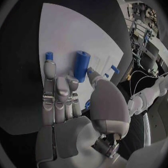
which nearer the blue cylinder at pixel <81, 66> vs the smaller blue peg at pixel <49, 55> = the smaller blue peg
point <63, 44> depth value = 93 millimeters
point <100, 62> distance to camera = 186 millimeters
